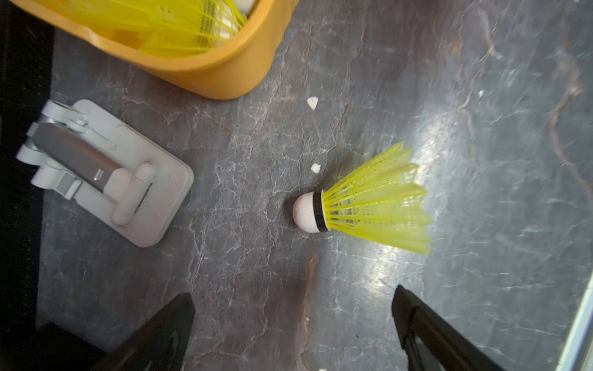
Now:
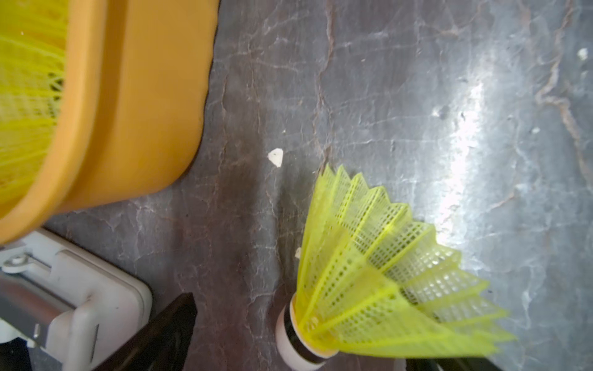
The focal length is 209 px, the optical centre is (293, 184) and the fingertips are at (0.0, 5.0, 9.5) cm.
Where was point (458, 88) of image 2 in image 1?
[423, 92]
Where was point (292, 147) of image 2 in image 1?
[324, 99]
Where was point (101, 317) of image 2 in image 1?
[156, 178]
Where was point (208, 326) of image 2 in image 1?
[233, 209]
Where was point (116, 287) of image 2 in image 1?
[172, 161]
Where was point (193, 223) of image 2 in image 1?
[240, 132]
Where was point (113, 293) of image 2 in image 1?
[168, 164]
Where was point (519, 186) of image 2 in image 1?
[443, 152]
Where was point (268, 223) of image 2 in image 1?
[297, 144]
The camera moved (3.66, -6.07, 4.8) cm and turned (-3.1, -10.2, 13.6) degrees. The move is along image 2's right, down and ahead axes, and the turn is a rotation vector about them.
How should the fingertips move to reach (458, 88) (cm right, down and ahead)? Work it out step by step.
Same point in image 1: (423, 92)
Lens distortion: small
Corrected for the turn = (423, 92) rotated by (3.1, 10.2, -13.6) degrees = (454, 27)
Parallax in y = 27 - 88 = -61 px
Pixels from centre = 27 - 184 = -157 px
Depth = (focal length · move down - pixels from centre · move ahead) / parallax = (209 · (-6.07) - (-157) · 4.8) / (-61) = (-1268.63 - (-753.6)) / (-61) = -515.03 / (-61) = 8.4 cm
Right of the camera ≈ 6.7 cm
Down from the camera ≈ -3.6 cm
From the fingertips = (right, down, depth) - fingertips = (6.7, -3.6, 8.4) - (0.0, 5.0, 9.5) = (6.7, -8.6, -1.1) cm
Would the fingertips close on that exact spot? no
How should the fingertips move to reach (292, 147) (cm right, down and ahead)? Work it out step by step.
Same point in image 1: (324, 99)
Lens distortion: small
Corrected for the turn = (324, 99) rotated by (3.1, 10.2, -13.6) degrees = (340, 72)
Parallax in y = 72 - 147 = -75 px
Pixels from centre = 72 - 184 = -112 px
Depth = (focal length · move down - pixels from centre · move ahead) / parallax = (209 · (-6.07) - (-112) · 4.8) / (-75) = (-1268.63 - (-537.6)) / (-75) = -731.03 / (-75) = 9.7 cm
Right of the camera = (x - centre x) · depth / focal length = (292 - 293) · 9.7 / 209 = 0.0 cm
Down from the camera = (y - centre y) · depth / focal length = (147 - 184) · 9.7 / 209 = -1.7 cm
From the fingertips = (right, down, depth) - fingertips = (0.0, -1.7, 9.7) - (0.0, 5.0, 9.5) = (0.0, -6.7, 0.2) cm
Would the fingertips close on that exact spot? no
